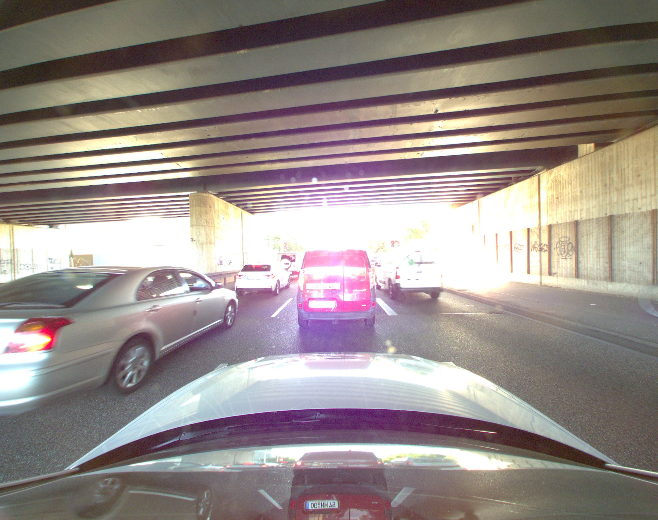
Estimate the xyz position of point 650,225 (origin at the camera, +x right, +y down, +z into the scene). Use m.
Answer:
(8.45, -0.87, 6.58)

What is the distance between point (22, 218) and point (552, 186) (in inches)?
1402

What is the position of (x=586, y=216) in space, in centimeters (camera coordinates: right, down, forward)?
(853, -141, 831)

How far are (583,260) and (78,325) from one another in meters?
12.6

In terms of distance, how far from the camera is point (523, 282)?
36.4 ft

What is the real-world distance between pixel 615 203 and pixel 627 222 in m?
0.69

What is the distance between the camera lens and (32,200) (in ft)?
49.4

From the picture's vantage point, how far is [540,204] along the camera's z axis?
10186mm

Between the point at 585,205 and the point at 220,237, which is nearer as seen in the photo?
the point at 585,205

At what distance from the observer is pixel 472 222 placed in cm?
1531

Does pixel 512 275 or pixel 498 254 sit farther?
pixel 498 254

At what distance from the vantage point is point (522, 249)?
36.8 ft

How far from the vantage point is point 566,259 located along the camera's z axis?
907cm

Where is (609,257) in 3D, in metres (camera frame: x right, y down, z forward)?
(8.51, -0.04, 7.60)

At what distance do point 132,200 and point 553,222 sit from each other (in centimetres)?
2151

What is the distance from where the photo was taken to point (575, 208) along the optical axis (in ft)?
28.5

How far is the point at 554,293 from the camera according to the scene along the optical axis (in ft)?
27.0

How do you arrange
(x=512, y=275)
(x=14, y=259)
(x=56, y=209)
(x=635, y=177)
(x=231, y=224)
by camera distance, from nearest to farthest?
(x=635, y=177), (x=512, y=275), (x=231, y=224), (x=56, y=209), (x=14, y=259)

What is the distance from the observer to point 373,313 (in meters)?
5.12

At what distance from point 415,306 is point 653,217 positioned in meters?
6.55

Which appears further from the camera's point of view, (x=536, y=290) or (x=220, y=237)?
(x=220, y=237)

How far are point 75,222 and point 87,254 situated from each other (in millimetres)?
7316

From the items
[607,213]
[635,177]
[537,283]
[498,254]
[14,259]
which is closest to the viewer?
[635,177]
